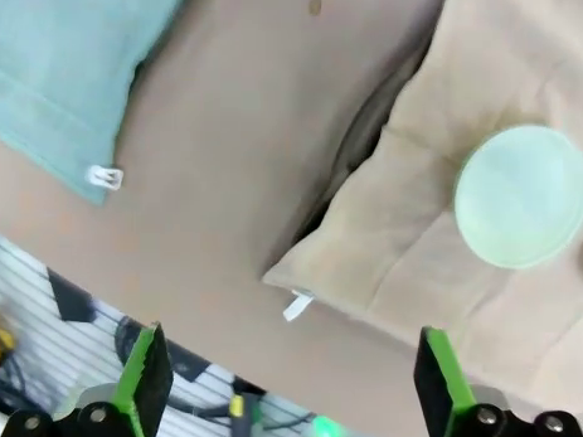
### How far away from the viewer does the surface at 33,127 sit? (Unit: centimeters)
38.2cm

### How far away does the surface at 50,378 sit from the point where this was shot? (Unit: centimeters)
70.8cm

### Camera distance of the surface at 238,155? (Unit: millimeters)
382mm

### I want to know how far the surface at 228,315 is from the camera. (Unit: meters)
0.443m

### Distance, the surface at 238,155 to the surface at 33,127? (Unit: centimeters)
20.4cm

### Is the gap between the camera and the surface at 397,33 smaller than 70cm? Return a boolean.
true

